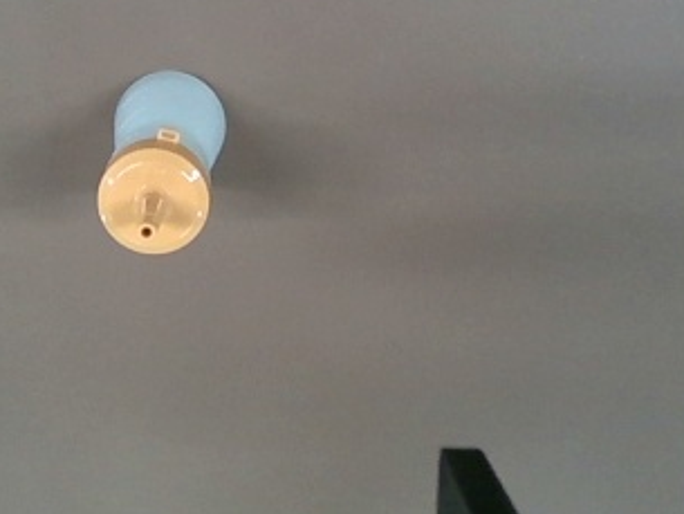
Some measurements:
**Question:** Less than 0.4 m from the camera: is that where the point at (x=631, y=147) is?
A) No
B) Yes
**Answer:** A

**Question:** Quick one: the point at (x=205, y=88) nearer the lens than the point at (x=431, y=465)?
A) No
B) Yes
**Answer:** B

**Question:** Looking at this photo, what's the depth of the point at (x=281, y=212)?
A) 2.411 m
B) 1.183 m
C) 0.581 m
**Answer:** C

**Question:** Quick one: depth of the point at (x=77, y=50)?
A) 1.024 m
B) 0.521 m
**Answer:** B

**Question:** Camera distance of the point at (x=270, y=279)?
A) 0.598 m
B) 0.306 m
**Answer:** A

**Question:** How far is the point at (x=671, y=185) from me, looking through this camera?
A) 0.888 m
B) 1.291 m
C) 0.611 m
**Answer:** C

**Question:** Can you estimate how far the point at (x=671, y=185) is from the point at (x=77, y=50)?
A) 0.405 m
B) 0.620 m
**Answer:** A

